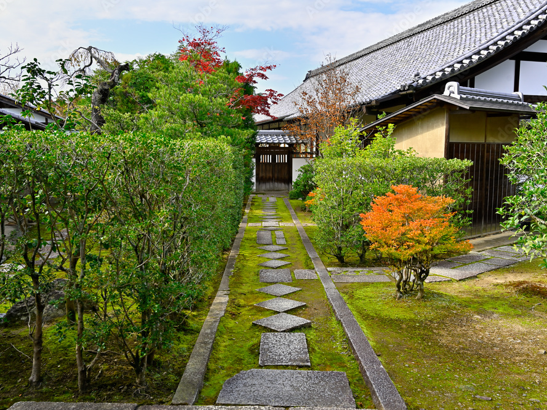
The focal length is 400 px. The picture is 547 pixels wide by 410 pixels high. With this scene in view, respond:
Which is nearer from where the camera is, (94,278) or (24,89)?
(94,278)

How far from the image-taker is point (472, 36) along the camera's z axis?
1348cm

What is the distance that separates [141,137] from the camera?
315 centimetres

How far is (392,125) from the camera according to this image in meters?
10.1

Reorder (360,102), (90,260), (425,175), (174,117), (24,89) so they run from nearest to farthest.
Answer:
(90,260) → (24,89) → (425,175) → (174,117) → (360,102)

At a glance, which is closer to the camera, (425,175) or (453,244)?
(453,244)

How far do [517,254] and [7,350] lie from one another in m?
8.80

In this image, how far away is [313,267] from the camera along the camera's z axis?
754cm

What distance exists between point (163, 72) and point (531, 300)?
986cm

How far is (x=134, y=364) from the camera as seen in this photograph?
132 inches

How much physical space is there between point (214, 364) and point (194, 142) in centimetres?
279

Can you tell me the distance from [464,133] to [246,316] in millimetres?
7039

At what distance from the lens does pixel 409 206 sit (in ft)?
18.0

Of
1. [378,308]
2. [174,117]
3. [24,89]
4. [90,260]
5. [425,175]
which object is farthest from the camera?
[174,117]

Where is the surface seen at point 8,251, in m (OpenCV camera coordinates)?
(-2.28, 0.40, 3.44)

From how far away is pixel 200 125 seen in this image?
10344 millimetres

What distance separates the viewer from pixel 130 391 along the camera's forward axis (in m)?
3.26

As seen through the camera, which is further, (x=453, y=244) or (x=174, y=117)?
(x=174, y=117)

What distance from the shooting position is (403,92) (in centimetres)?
1170

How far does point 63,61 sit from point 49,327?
290cm

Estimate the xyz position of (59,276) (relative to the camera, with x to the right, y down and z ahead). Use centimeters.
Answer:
(-329, 111, 613)

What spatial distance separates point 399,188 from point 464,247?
4.19 feet

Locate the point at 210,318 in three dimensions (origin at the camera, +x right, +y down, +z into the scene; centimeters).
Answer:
(-78, 141, 492)
